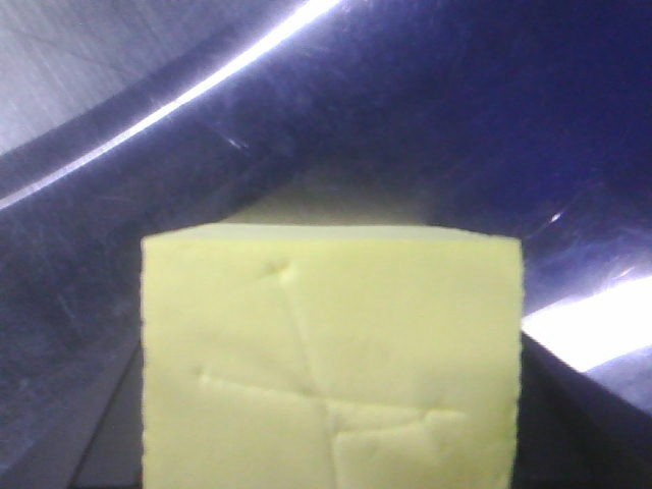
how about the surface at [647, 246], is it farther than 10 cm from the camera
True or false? True.
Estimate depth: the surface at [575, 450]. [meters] 0.074 m.
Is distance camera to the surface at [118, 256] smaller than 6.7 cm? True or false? False.
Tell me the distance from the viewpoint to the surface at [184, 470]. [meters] 0.069 m.
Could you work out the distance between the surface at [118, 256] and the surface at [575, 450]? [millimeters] 114 mm.
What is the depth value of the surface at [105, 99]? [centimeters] 13.3 cm.
